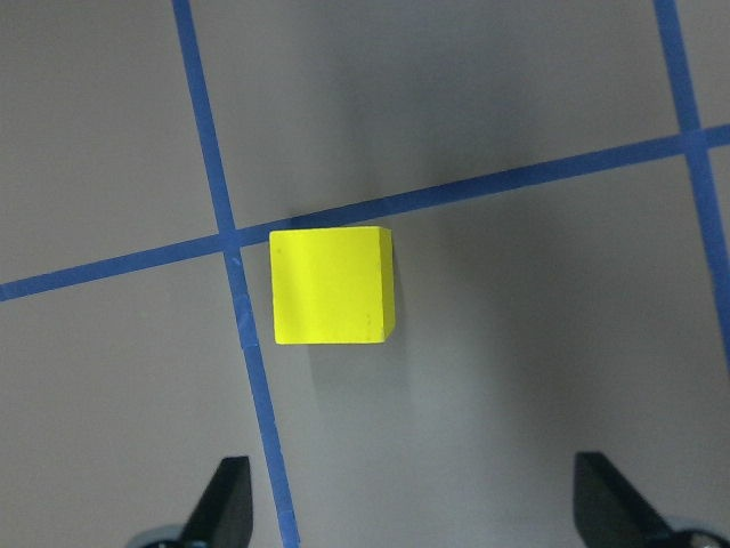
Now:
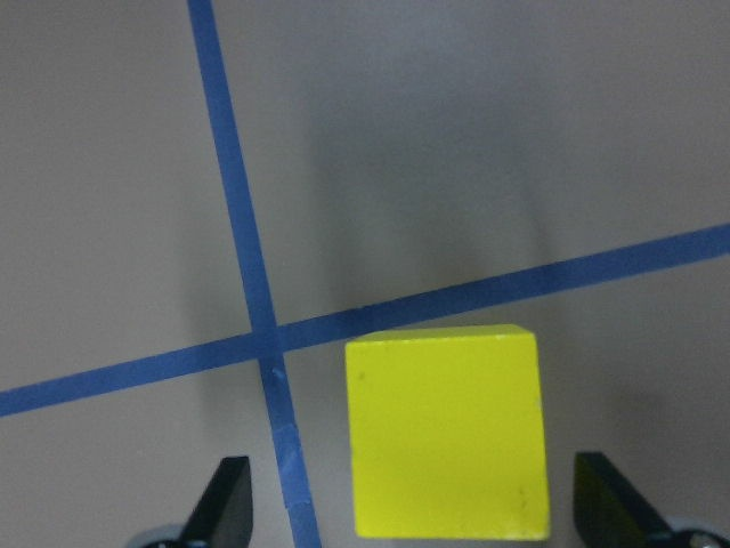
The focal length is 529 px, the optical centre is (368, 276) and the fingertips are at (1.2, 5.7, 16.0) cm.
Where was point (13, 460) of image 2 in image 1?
[55, 320]
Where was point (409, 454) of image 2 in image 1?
[305, 296]
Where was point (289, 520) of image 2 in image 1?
[244, 357]
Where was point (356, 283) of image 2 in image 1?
[290, 201]
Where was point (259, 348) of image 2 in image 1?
[223, 244]
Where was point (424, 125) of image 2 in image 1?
[340, 90]
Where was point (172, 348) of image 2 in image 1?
[163, 244]
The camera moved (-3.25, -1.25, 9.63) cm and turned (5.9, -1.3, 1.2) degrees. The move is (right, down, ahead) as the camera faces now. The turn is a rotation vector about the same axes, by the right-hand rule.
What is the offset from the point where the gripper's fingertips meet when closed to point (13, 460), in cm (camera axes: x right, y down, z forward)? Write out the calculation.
In image 1: (55, 320)
Lens distortion: small
Without the rotation = (55, 320) rotated by (-5.9, 1.3, -1.2) degrees = (68, 381)
Disparity in y = 381 - 460 = -79 px
Pixels from centre = 381 - 276 = 105 px
Depth = (focal length × move down - pixels from centre × move ahead) / disparity = (529 × (-1.25) - 105 × 9.63) / (-79) = (-661.25 - 1011.15) / (-79) = -1672.4 / (-79) = 21.2 cm
Right of the camera = (x - centre x) × depth / focal length = (13 - 368) × 21.2 / 529 = -14.2 cm
Down from the camera = (y - centre y) × depth / focal length = (460 - 276) × 21.2 / 529 = 7.4 cm
Offset = (right, down, depth) - fingertips = (-14.2, 7.4, 21.2) - (1.2, 5.7, 16.0) = (-15.4, 1.7, 5.2) cm
Between the fingers? no
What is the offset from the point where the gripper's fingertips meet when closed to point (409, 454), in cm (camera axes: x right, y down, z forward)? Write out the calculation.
In image 1: (305, 296)
Lens distortion: small
Without the rotation = (305, 296) rotated by (-5.9, 1.3, -1.2) degrees = (318, 352)
Disparity in y = 352 - 454 = -102 px
Pixels from centre = 352 - 276 = 76 px
Depth = (focal length × move down - pixels from centre × move ahead) / disparity = (529 × (-1.25) - 76 × 9.63) / (-102) = (-661.25 - 731.88) / (-102) = -1393.13 / (-102) = 13.7 cm
Right of the camera = (x - centre x) × depth / focal length = (409 - 368) × 13.7 / 529 = 1.1 cm
Down from the camera = (y - centre y) × depth / focal length = (454 - 276) × 13.7 / 529 = 4.6 cm
Offset = (right, down, depth) - fingertips = (1.1, 4.6, 13.7) - (1.2, 5.7, 16.0) = (-0.1, -1.1, -2.3) cm
Between the fingers? maybe
